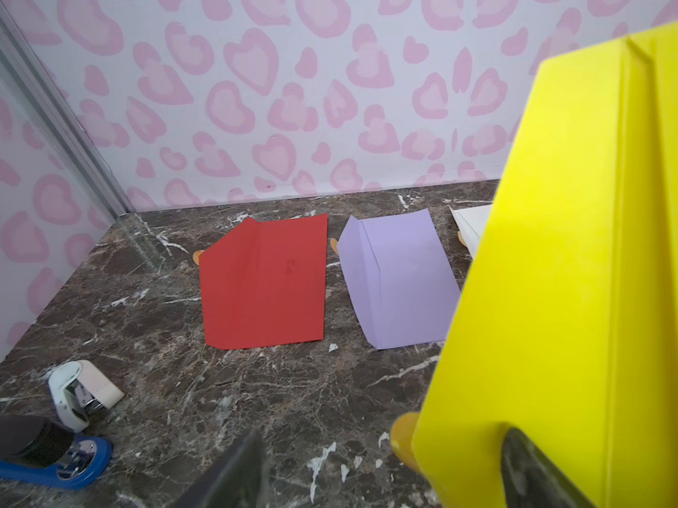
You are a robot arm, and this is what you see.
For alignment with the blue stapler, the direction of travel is left.
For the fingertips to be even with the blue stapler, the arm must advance 82 mm.
